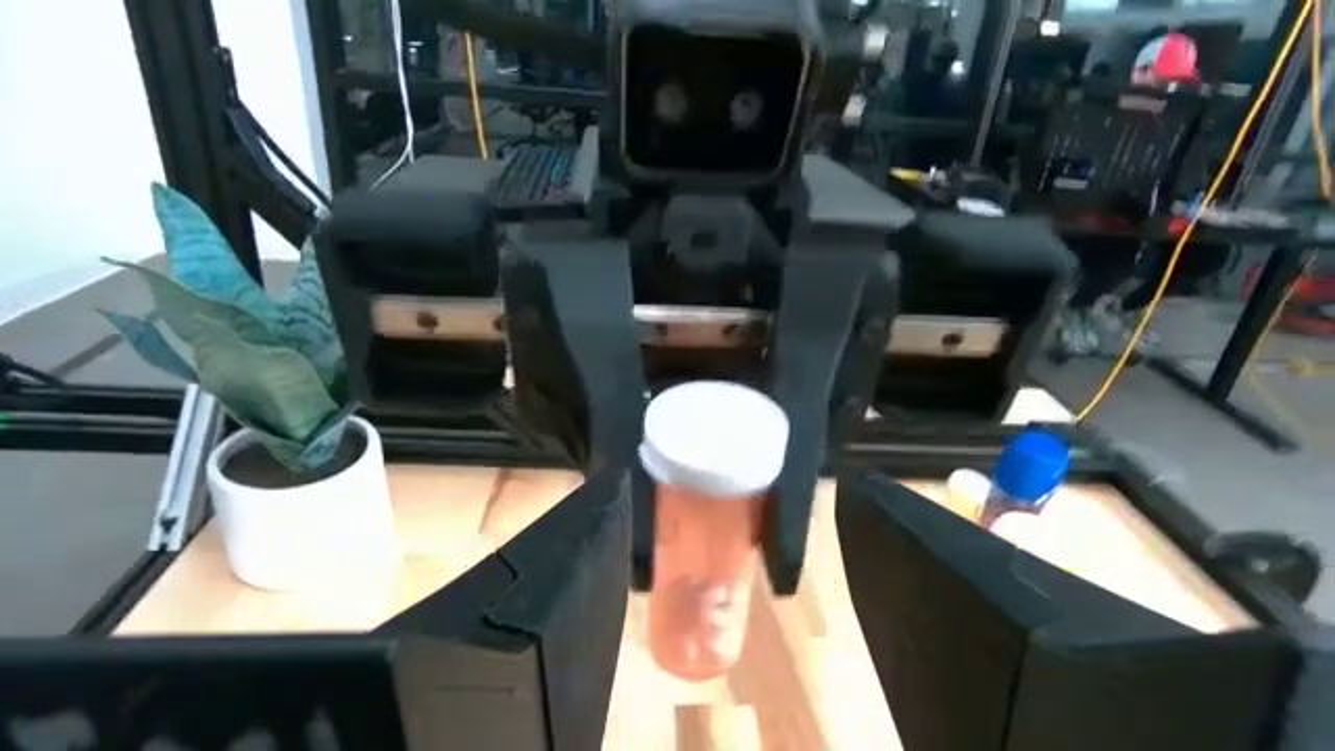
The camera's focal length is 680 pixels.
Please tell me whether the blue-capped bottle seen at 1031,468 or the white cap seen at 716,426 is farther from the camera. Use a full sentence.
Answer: In this photo, of the blue-capped bottle seen at 1031,468 and the white cap seen at 716,426, the more distant one is the blue-capped bottle.
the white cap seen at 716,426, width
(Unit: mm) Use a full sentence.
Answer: A gripper closing on the white cap seen at 716,426 needs an opening of about 27mm.
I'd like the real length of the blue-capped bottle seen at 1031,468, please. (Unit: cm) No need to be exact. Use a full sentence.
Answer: Along its longest axis, the blue-capped bottle seen at 1031,468 measures 7cm.
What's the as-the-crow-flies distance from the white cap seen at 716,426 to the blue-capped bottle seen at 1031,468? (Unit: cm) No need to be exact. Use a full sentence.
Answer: As the crow flies, the white cap seen at 716,426 to the blue-capped bottle seen at 1031,468 is 40cm.
